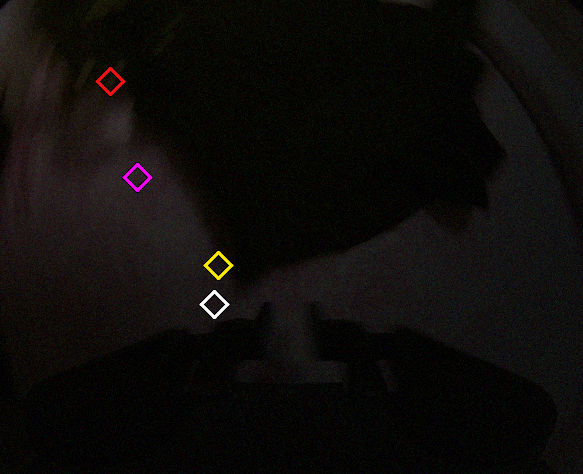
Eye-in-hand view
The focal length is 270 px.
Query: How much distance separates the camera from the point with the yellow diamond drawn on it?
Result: It's 209 millimeters away.
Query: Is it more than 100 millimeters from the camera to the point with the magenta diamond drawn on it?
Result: yes
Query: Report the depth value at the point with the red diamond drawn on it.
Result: About 212 millimeters.
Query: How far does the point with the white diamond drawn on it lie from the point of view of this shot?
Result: Somewhere near 201 millimeters.
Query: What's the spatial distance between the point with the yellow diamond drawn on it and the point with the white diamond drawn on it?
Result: I'd say 30 millimeters.
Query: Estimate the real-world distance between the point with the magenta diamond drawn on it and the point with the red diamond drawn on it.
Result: Best guess: 140 millimeters.
